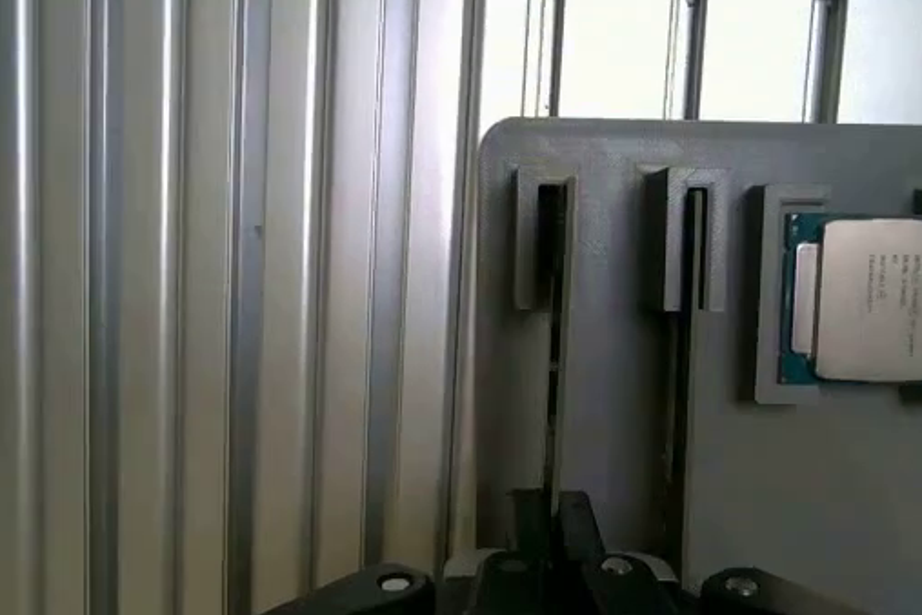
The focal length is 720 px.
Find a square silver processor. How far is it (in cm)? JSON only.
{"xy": [888, 302], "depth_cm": 18.4}
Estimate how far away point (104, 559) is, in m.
0.207
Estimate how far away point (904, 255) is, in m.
0.183
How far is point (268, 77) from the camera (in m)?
0.199
